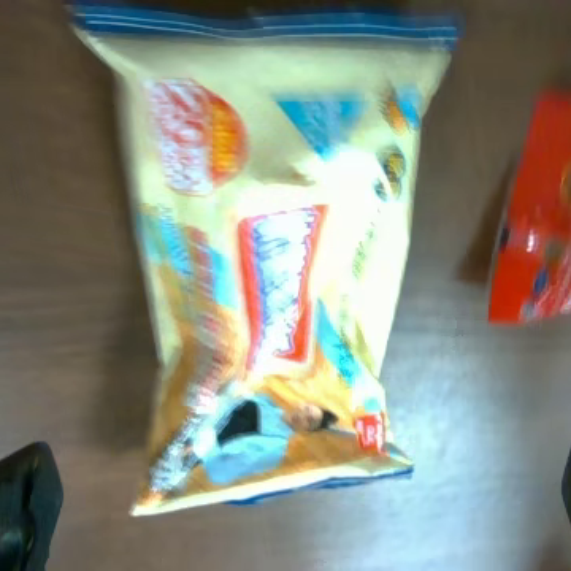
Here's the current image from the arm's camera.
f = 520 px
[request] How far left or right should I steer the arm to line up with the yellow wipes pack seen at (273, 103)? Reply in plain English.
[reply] In the left-right direction, the yellow wipes pack seen at (273, 103) is displaced from the claw by 1.5 centimetres to the left.
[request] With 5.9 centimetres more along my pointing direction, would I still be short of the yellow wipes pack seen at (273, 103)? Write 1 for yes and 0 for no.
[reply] 1
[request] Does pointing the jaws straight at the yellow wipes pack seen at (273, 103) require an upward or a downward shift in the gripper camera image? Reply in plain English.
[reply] Pointing the TCP at the yellow wipes pack seen at (273, 103) means moving it in the image up.
